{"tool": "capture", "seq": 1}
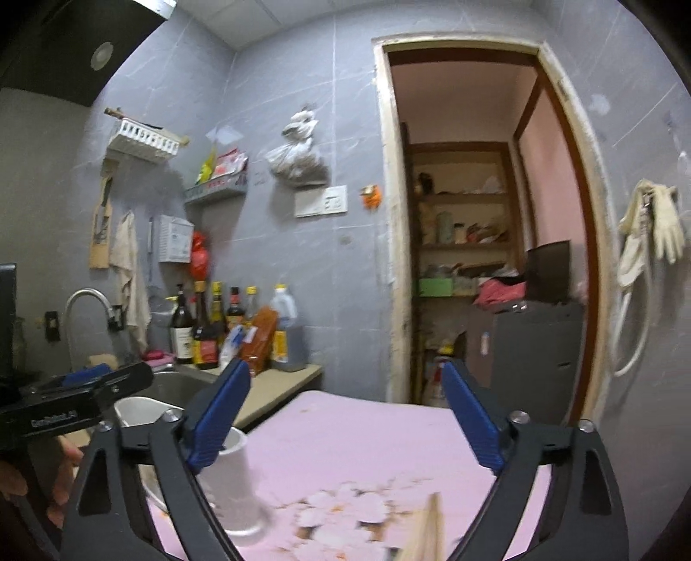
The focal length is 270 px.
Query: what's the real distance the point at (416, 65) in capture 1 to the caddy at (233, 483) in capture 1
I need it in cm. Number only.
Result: 210
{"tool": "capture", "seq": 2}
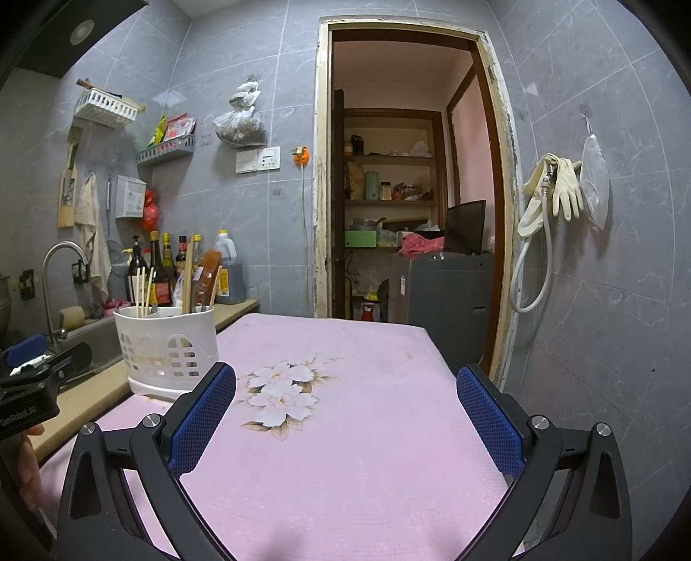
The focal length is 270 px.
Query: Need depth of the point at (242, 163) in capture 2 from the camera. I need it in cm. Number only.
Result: 85
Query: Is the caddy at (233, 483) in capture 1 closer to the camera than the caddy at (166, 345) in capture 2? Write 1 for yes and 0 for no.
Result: 1
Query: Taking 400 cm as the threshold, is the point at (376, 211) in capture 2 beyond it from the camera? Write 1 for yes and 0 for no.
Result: 0
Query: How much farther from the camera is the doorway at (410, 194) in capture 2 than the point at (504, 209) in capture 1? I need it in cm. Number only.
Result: 31
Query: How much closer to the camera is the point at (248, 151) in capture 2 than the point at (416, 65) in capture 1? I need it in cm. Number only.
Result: 44
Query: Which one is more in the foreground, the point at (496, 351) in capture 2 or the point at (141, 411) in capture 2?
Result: point at (141, 411) in capture 2
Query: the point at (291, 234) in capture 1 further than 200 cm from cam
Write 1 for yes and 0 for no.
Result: 0
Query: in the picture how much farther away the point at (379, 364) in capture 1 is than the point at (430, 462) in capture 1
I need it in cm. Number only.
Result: 45
